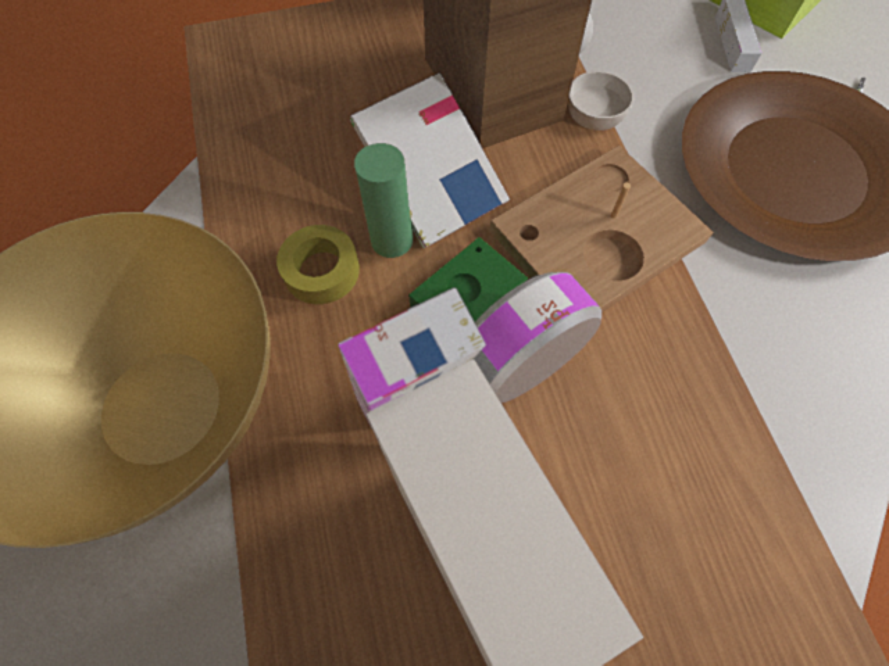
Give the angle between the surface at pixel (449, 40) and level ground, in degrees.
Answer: 90°.
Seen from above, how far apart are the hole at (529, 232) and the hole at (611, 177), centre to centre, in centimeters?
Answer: 8 cm.
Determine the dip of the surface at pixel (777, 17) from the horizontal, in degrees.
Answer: 90°.
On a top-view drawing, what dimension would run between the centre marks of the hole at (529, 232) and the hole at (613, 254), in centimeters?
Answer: 6 cm.
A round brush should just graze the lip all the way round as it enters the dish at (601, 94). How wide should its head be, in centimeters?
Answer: 5 cm.
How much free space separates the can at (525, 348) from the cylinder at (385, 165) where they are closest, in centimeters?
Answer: 10 cm.
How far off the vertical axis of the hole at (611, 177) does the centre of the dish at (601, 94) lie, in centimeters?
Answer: 8 cm.
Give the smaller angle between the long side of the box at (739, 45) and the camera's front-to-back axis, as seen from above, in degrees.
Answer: 0°.
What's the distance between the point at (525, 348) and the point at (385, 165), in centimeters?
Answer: 14 cm.
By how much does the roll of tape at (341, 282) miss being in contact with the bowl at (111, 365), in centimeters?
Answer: 5 cm.
